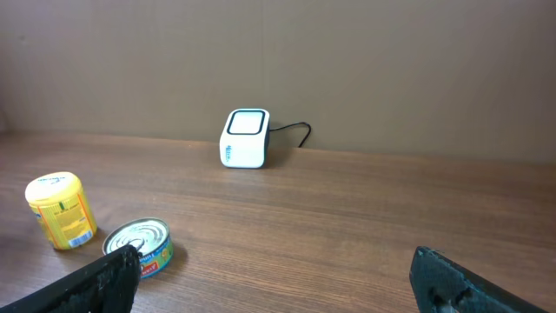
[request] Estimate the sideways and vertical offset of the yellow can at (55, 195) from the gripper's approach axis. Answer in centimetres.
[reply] left: 26.7 and down: 11.2
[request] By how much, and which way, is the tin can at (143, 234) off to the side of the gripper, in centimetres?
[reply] left: 16.1
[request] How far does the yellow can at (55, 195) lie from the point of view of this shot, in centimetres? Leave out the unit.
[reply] 33.6
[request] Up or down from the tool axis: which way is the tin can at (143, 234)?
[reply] down
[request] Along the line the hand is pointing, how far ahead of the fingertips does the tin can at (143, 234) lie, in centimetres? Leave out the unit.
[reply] 19.7
